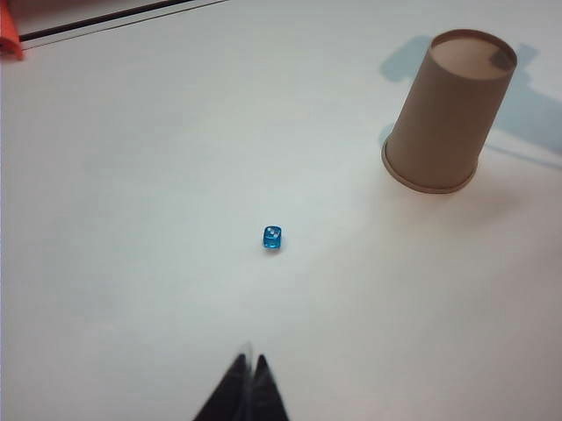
To help a person at the camera spot the tan paper cup, should I tell them it's left or right of the tiny glossy blue die near 272,234?
right

Would nudging the tan paper cup rightward in the camera's view give it more room from the tiny glossy blue die near 272,234?
yes

If the photo is revealed on screen with an upward wipe, which of the tan paper cup or the tiny glossy blue die near 272,234 shows up first?
the tiny glossy blue die

